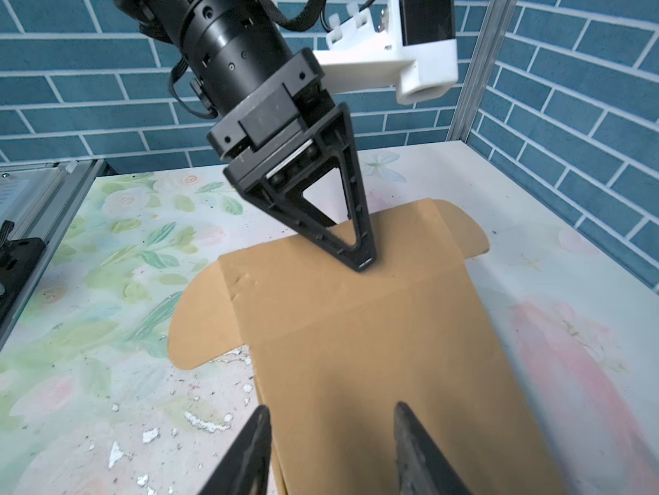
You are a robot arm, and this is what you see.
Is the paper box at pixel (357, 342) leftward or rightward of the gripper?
right

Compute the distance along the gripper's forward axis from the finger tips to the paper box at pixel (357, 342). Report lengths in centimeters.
5.7

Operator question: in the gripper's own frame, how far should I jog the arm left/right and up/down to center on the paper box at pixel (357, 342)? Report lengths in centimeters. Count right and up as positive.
1.8, -2.1

